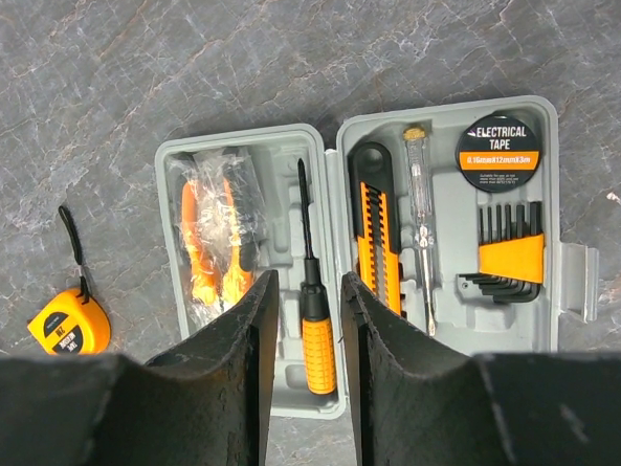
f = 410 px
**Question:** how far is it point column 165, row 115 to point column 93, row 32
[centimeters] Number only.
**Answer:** 8.4

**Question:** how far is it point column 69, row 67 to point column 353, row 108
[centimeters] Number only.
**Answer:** 22.5

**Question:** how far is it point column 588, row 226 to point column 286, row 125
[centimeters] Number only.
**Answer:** 19.2

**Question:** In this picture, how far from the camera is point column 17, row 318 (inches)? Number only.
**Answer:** 15.0

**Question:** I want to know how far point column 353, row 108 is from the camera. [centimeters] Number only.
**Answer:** 26.6

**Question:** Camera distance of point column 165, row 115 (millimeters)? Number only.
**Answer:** 302

